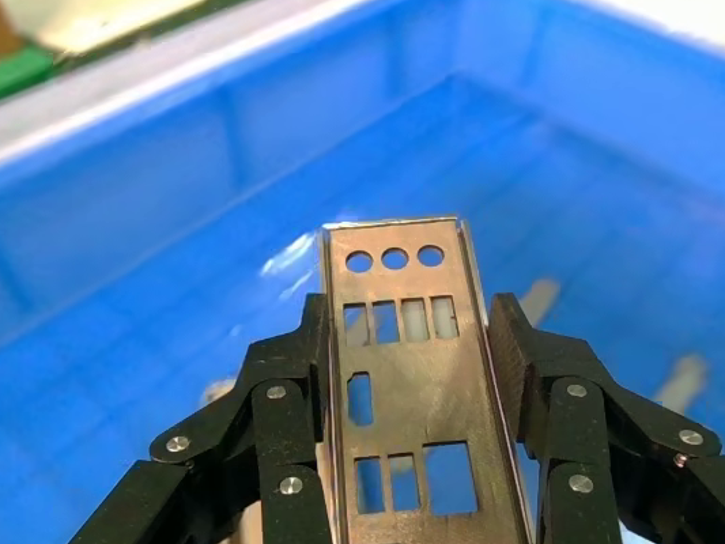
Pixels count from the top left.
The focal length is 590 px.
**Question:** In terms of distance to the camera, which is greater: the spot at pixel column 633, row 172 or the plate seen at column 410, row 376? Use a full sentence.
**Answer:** As for the spot at pixel column 633, row 172 and the plate seen at column 410, row 376, the farther away is the spot at pixel column 633, row 172.

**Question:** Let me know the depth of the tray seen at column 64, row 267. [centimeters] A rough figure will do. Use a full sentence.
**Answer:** The tray seen at column 64, row 267 lies at roughly 27 centimeters from the camera.

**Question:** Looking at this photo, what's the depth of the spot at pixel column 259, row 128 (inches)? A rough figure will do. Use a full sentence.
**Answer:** The distance from the camera to the spot at pixel column 259, row 128 is 12 inches.

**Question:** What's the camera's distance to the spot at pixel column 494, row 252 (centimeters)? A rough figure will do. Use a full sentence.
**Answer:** Seen from the camera, the spot at pixel column 494, row 252 lies at a depth of 31 centimeters.

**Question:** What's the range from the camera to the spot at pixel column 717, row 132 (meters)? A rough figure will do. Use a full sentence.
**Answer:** Along the camera's viewing axis, the spot at pixel column 717, row 132 is 0.32 meters out.

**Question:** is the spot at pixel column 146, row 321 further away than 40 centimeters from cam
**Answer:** No.

